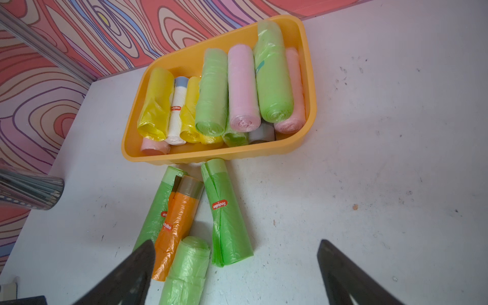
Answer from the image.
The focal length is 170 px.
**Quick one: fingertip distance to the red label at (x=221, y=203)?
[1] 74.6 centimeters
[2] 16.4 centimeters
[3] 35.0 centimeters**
2

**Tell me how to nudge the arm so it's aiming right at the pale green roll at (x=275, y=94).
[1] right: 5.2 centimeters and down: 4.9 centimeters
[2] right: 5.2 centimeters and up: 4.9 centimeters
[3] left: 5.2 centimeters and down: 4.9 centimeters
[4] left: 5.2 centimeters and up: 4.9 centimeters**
2

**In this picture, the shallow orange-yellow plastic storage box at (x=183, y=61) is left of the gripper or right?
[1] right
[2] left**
2

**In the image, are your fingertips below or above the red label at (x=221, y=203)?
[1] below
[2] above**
1

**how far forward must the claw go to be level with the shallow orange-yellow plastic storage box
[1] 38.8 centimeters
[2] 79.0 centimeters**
1

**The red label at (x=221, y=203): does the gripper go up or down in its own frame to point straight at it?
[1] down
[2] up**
1

